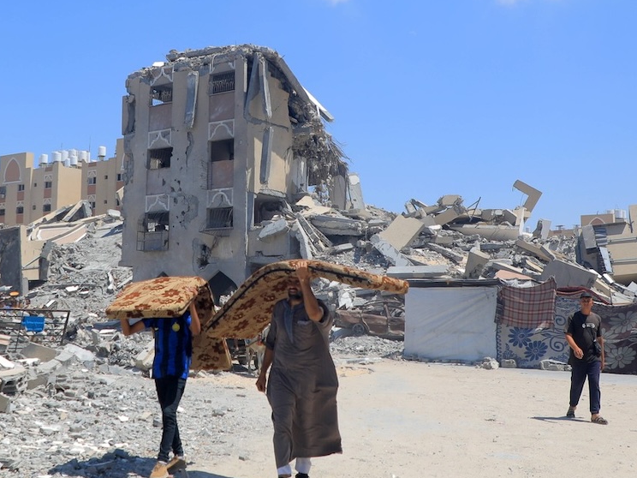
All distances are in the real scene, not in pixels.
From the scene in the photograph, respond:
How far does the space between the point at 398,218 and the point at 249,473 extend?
28259 millimetres

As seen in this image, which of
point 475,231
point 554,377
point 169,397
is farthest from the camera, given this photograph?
point 475,231

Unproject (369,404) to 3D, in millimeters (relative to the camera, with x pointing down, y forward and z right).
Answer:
(2552, 13513, 759)

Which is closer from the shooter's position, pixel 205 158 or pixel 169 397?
pixel 169 397

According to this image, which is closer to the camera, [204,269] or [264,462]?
[264,462]

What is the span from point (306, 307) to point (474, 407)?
7527mm

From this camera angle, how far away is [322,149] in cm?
3850

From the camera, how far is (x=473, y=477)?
7.59 metres

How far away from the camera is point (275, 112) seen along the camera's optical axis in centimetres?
3549

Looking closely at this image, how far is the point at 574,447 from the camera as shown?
31.0 ft

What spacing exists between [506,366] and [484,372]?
1.77m

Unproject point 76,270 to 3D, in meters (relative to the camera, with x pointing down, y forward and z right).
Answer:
(1.55, 41.34, -11.96)

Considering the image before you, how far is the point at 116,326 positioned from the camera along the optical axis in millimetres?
31283

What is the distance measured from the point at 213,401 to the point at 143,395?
5.47ft

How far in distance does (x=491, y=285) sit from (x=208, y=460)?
17.0 m

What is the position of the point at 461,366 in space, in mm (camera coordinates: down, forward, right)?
(3384, 23639, 3783)

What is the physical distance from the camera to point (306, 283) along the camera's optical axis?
6621mm

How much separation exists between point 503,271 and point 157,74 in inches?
681

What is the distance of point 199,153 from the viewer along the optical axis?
116 ft

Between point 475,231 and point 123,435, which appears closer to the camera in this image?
point 123,435

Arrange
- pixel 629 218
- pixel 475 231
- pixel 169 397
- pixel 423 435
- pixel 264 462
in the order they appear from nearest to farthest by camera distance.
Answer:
pixel 169 397 < pixel 264 462 < pixel 423 435 < pixel 475 231 < pixel 629 218

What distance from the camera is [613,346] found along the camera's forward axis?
2189cm

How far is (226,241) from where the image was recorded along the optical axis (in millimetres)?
34929
